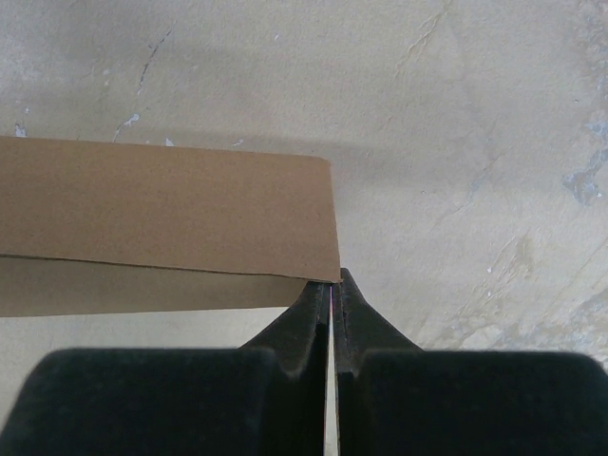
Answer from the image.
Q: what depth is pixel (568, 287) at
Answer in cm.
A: approx. 29.7 cm
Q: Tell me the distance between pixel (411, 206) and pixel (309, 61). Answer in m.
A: approx. 0.107 m
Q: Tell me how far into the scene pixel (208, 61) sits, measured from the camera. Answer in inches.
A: approx. 8.7 in
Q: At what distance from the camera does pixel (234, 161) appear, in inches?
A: approx. 5.9 in
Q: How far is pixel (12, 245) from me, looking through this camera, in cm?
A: approx. 12.5 cm
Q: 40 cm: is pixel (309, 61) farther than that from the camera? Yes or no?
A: no
